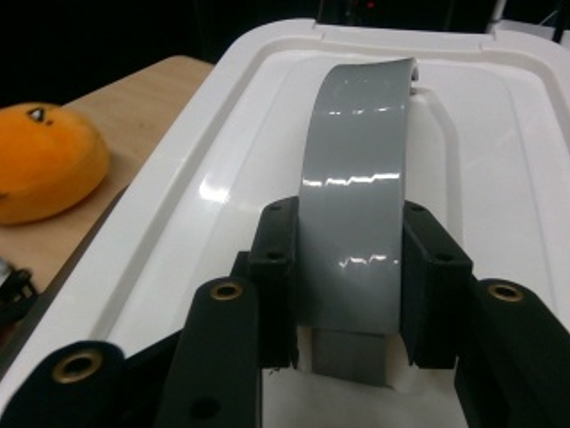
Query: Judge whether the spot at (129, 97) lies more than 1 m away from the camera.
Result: no
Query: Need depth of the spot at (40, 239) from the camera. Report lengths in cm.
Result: about 39.2 cm
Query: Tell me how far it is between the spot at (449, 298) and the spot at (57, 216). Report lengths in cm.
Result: about 43.7 cm
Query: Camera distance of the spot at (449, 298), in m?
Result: about 0.069 m
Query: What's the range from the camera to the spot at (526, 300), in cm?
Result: about 6.2 cm
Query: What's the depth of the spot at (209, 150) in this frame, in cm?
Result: about 15.0 cm
